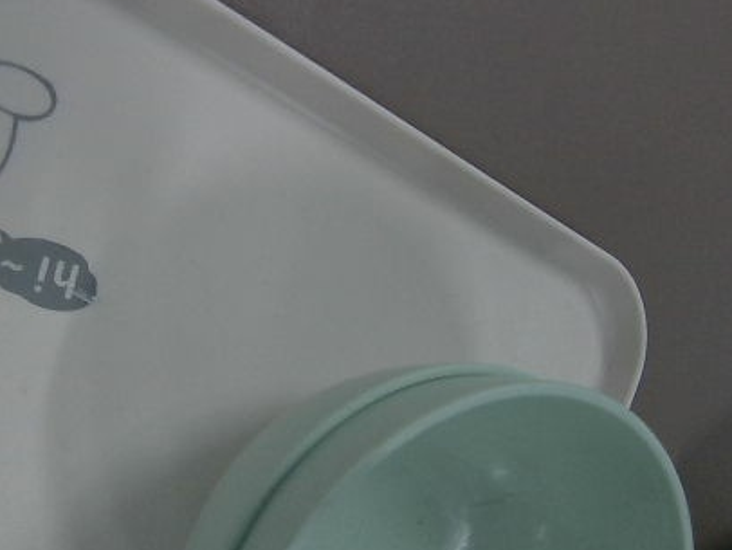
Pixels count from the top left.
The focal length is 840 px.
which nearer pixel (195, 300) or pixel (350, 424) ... pixel (350, 424)
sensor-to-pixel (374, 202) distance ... 10 inches
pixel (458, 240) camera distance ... 11 inches
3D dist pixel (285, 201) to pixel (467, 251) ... 3 inches
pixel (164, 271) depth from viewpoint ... 9 inches
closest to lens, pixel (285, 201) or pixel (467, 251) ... pixel (285, 201)
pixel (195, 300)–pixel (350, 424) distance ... 2 inches
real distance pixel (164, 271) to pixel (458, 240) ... 4 inches
